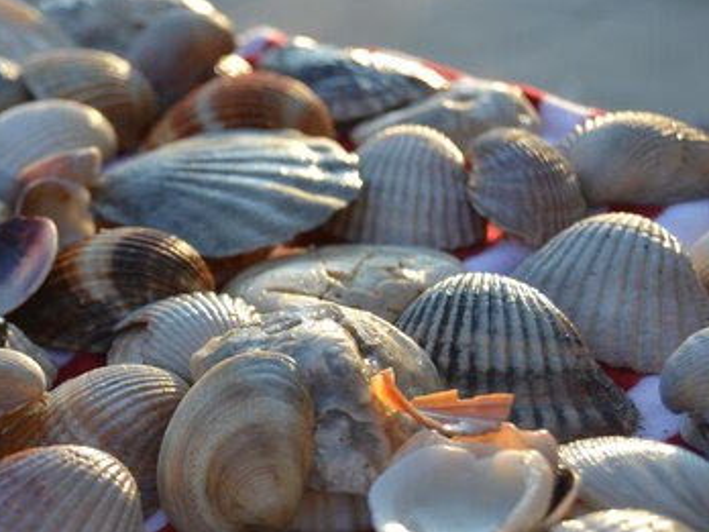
Question: longest dimension the ribbed seashell @ (231, 188)
No need to be exact. Answer in a sentence.
Answer: Based on the photo, the length of the ribbed seashell @ (231, 188) is estimated at 54 mm.

